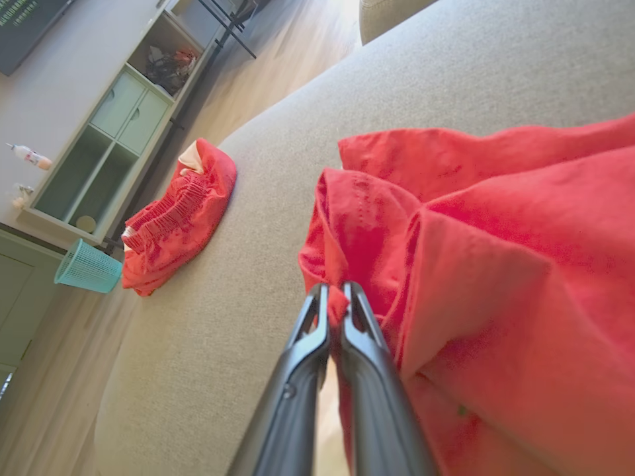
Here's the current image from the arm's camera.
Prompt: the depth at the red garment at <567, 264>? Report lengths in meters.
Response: 0.102 m

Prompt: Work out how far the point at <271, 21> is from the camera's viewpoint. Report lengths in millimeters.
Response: 2217 mm

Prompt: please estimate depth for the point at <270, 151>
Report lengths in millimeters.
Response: 335 mm

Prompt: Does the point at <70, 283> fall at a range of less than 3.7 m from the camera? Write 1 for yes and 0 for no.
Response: 1

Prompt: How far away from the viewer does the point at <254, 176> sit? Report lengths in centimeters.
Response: 33.2 cm

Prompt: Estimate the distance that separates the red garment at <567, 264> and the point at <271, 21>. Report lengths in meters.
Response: 2.568 m

